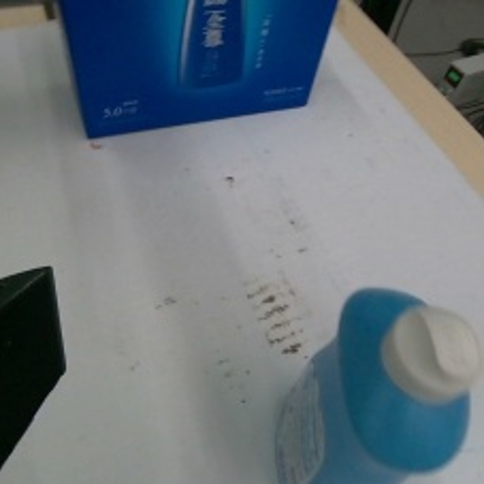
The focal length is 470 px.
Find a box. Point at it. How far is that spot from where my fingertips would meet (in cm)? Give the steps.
Where the fingertips would meet: pixel (281, 282), depth ≈ 11.2 cm
Box: pixel (180, 60), depth ≈ 42.5 cm
Forward = object depth − fingertip depth = 42.5 − 11.2 = 31.3 cm
Right of the fingertips ≈ -6.8 cm
Down from the fingertips ≈ -18.5 cm
Straight-line distance = √(forward² + right² + down²) = √(31.3² + (-6.8)² + (-18.5)²) = 37.0 cm
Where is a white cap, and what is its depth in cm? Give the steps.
Pixel: (431, 355)
Edges: (400, 387), (466, 321)
Apparent size = √((466 − 400)² + (387 − 321)²) = 93 px
True size ≈ 3.4 cm
Depth = focal length × true size / apparent size = 470 × 3.4 / 93 = 17.2 cm
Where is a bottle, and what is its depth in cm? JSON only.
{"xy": [372, 427], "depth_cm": 17.1}
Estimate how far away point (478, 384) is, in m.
0.362
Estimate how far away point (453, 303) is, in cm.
40.2
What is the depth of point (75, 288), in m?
0.366
